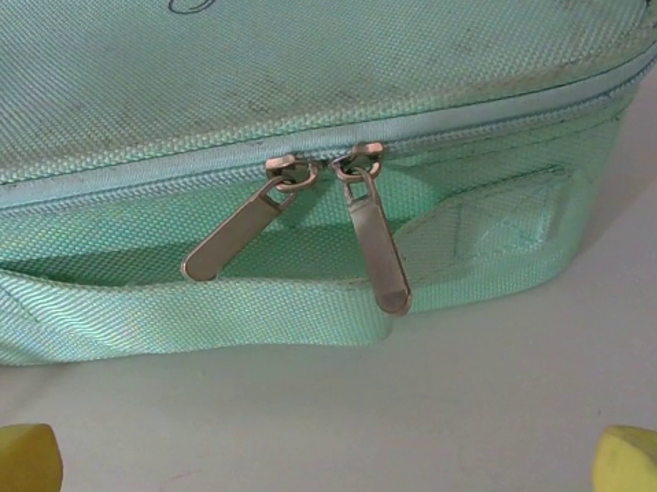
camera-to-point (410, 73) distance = 5.3 inches
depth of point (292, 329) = 6.0 inches
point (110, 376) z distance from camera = 7.5 inches
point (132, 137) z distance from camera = 5.2 inches
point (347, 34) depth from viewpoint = 5.9 inches
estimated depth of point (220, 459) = 6.5 inches
